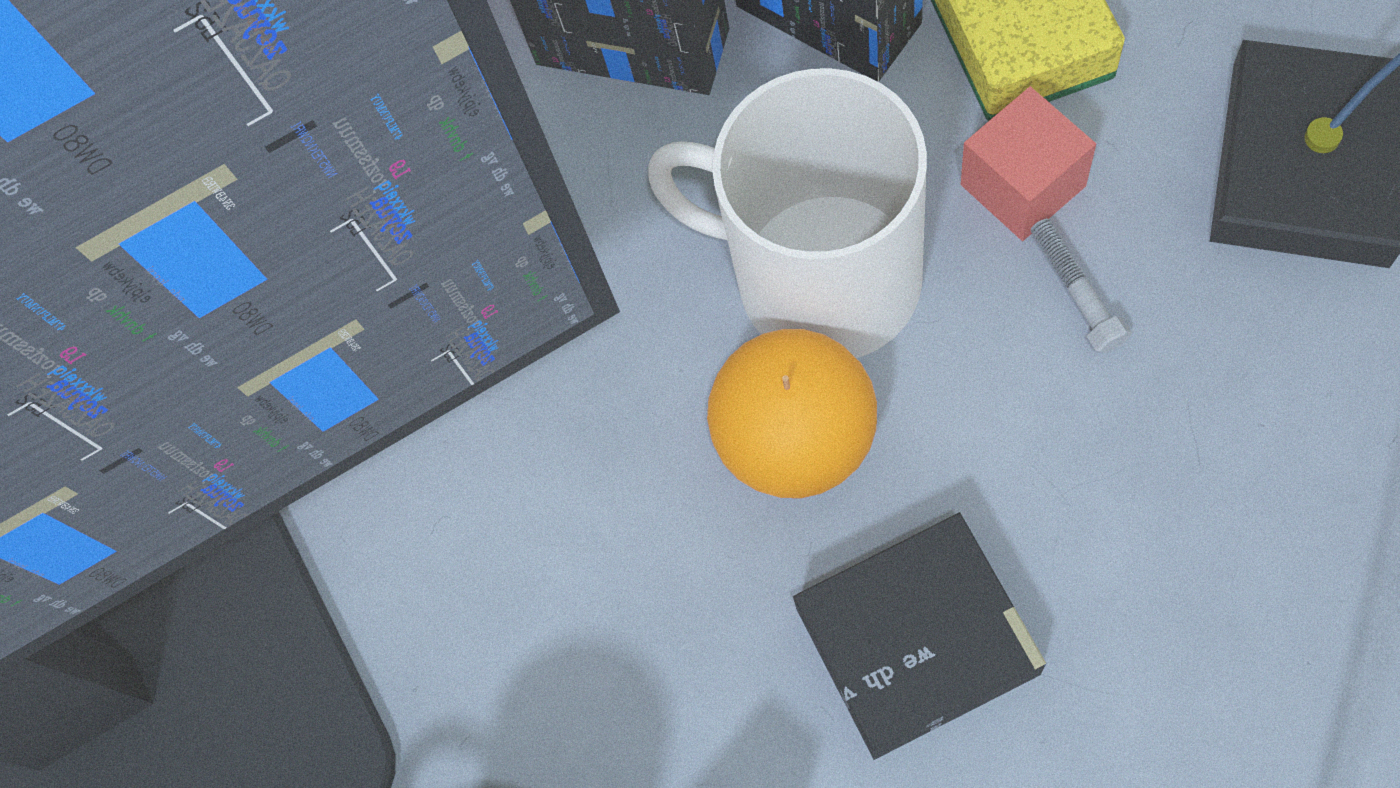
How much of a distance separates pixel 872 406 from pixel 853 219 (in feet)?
0.371

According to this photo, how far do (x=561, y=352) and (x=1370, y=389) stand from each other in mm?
355

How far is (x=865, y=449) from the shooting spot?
647 mm

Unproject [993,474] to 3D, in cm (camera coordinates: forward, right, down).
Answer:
(67.6, 12.7, 3.5)

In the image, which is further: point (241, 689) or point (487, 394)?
point (487, 394)

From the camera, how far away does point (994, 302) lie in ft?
2.307

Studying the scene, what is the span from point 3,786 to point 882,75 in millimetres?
508

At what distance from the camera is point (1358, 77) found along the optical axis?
692mm

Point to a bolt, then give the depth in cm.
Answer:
[1081, 290], 68.7 cm

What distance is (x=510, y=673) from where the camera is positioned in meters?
0.672

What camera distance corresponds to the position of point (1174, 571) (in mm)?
653

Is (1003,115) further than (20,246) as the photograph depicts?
Yes

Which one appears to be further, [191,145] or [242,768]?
[242,768]

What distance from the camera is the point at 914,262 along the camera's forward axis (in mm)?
654

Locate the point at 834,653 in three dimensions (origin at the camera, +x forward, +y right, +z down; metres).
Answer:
(0.629, 0.054, 0.105)

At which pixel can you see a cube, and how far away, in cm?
(1026, 163), 68.0 cm

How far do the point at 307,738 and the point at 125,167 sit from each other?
35.8 cm

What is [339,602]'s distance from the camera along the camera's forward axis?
692 millimetres

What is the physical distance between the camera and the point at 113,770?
0.668m
